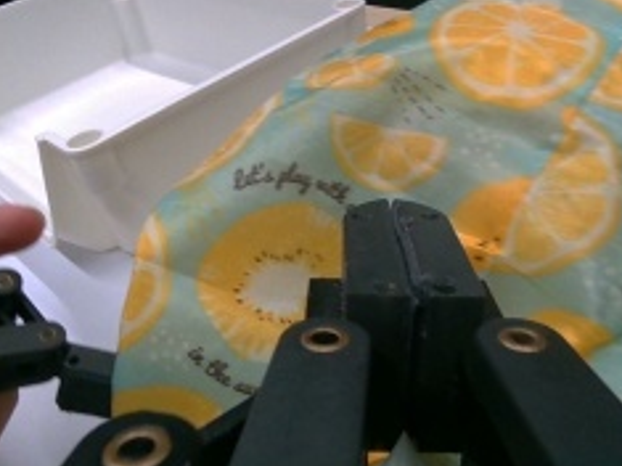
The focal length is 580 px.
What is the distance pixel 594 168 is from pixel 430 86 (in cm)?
4.8

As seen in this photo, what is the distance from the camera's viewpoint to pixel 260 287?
155 mm

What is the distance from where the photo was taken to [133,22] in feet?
1.698

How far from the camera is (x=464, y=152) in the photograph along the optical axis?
0.153 m

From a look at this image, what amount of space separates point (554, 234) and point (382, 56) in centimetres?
6.7

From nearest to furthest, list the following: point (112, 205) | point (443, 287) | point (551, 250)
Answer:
point (443, 287)
point (551, 250)
point (112, 205)

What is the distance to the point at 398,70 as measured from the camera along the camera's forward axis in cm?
15.6

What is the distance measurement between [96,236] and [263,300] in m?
0.168

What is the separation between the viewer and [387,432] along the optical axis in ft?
0.275

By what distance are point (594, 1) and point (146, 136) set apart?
18.6 cm

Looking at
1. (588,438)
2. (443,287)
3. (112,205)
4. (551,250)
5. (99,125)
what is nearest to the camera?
(588,438)

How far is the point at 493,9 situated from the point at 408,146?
0.052 meters

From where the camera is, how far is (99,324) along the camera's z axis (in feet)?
0.913

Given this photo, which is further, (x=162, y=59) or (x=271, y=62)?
(x=162, y=59)

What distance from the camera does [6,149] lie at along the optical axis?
43.8 centimetres

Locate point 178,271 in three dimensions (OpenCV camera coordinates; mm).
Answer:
(-35, 10, 153)

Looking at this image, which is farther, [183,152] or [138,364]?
[183,152]

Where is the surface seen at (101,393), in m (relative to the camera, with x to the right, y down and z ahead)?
(-0.062, 0.048, 0.177)

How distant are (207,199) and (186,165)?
13.9 cm

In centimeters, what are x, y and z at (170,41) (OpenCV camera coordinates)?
(-12.2, -16.8, 50.2)

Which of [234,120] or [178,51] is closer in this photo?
[234,120]

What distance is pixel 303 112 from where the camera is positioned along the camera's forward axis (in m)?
0.156

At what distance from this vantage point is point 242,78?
287 mm
